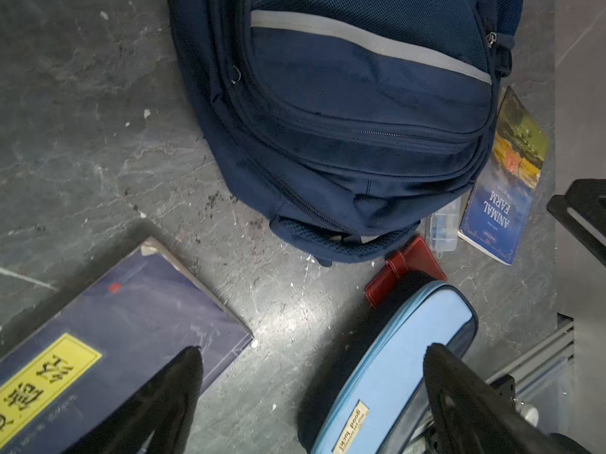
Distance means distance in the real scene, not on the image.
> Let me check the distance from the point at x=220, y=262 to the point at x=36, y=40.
197 mm
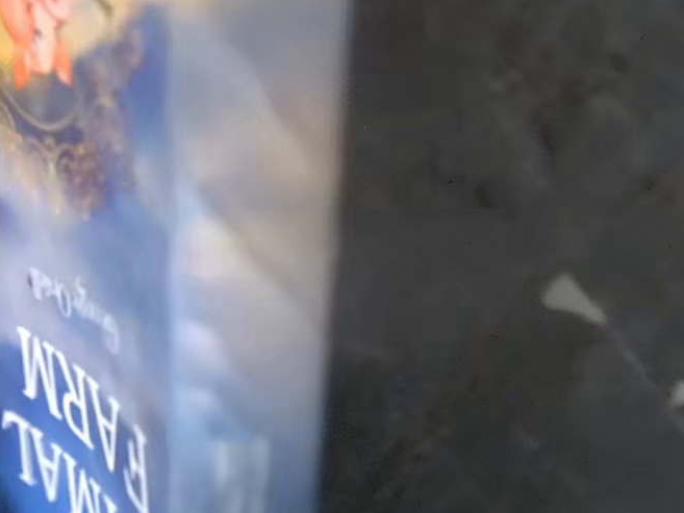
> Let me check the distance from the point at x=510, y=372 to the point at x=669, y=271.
24 mm
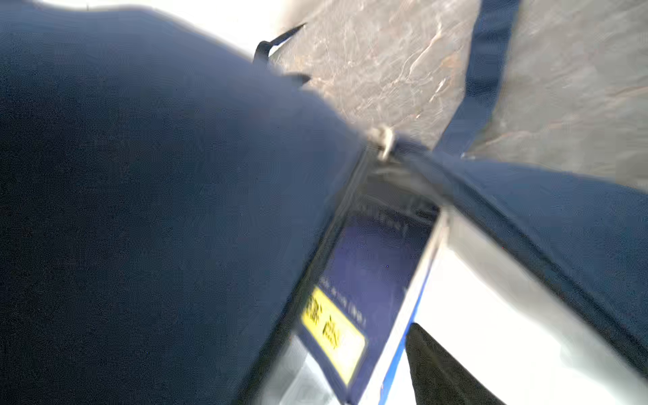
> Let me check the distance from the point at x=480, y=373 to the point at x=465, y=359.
10 mm
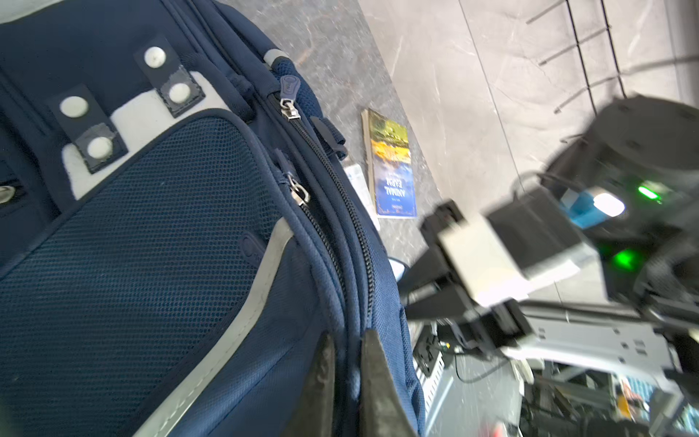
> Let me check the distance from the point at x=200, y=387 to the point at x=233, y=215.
69 mm
